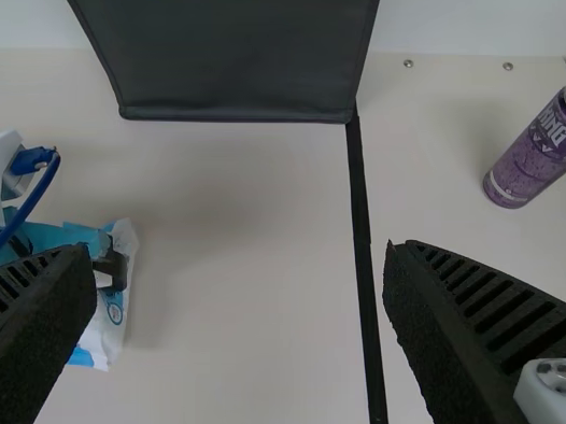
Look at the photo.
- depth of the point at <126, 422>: 38cm.
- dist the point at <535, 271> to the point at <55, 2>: 66cm.
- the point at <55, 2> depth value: 53cm.
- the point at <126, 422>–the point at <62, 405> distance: 6cm.
